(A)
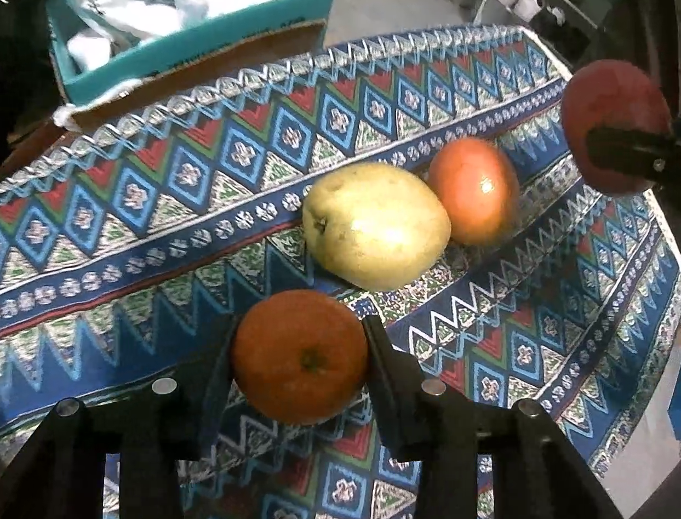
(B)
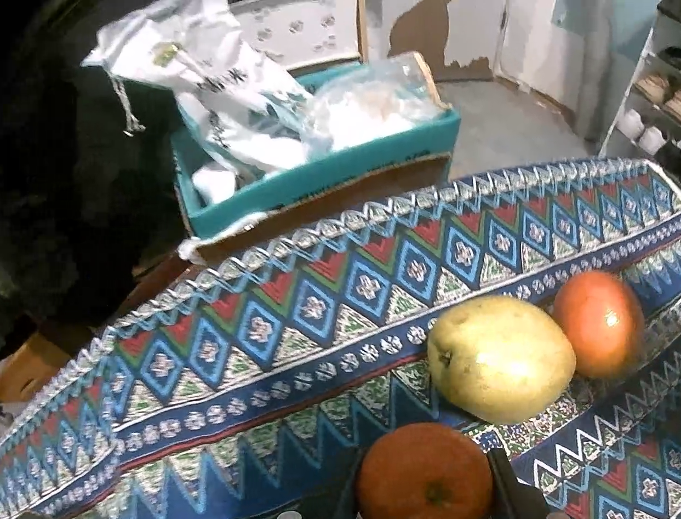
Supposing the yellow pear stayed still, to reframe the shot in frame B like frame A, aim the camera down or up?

down

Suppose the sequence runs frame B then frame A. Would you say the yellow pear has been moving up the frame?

yes

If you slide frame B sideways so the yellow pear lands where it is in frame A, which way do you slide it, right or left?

left

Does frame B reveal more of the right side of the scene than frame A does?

no

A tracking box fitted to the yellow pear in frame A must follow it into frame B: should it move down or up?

down

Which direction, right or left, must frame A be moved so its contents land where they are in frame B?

right

